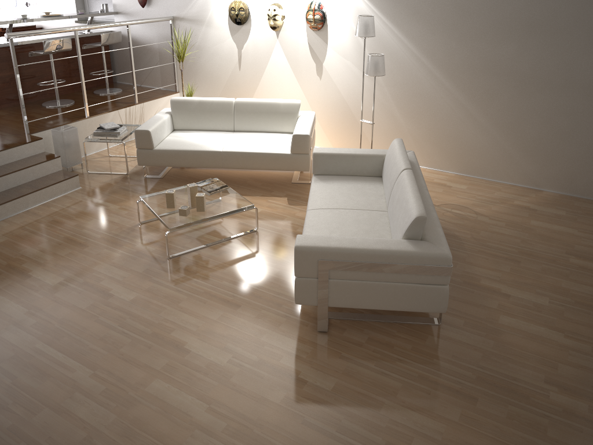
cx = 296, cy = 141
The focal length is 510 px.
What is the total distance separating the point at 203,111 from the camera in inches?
221

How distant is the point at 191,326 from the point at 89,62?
5.35 meters

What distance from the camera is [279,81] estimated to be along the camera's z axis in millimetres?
6308

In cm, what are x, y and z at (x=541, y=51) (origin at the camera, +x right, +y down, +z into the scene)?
(228, -84, 473)

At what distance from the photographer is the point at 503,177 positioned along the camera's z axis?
5225mm

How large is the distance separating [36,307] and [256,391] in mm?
1646

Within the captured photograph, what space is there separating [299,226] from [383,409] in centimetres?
196

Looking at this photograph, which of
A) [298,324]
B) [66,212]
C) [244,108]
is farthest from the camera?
[244,108]

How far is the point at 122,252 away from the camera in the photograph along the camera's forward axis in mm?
3958

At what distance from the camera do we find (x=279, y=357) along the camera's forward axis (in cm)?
287

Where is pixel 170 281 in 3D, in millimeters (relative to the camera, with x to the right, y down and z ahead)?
(-889, 992, 3580)

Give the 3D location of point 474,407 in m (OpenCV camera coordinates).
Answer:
(0.89, 1.34, 2.55)

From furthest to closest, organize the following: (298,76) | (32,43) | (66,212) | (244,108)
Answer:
(32,43) → (298,76) → (244,108) → (66,212)

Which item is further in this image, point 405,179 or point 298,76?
point 298,76

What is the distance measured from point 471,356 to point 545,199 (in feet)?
8.25

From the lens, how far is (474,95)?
515 centimetres

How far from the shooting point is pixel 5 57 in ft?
20.7

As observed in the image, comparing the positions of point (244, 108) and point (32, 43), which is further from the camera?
point (32, 43)

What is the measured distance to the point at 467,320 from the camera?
318 centimetres

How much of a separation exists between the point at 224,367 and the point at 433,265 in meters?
1.29

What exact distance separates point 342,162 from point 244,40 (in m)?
2.69

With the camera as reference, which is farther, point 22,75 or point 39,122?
point 22,75

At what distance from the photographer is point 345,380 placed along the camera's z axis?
2.71 m
